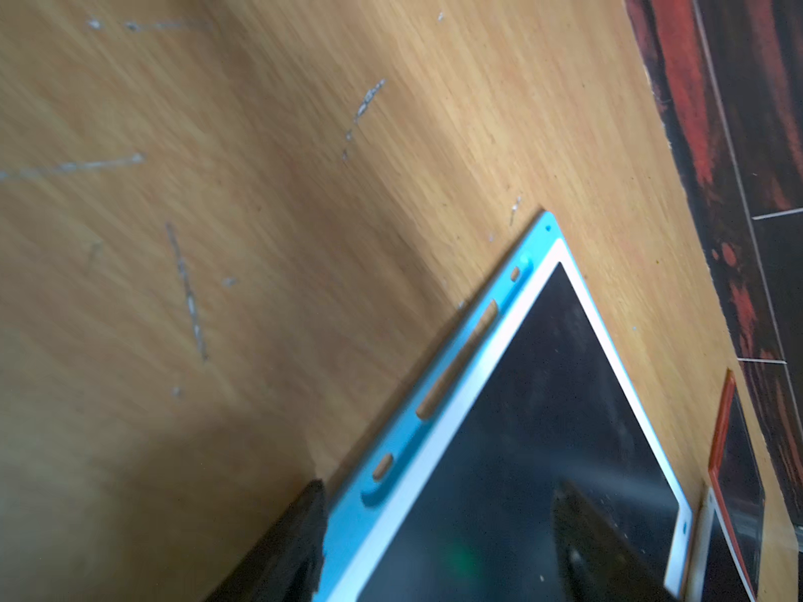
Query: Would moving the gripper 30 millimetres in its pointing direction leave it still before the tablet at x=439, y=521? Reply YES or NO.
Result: NO.
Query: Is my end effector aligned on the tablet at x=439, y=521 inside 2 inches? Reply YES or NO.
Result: YES.
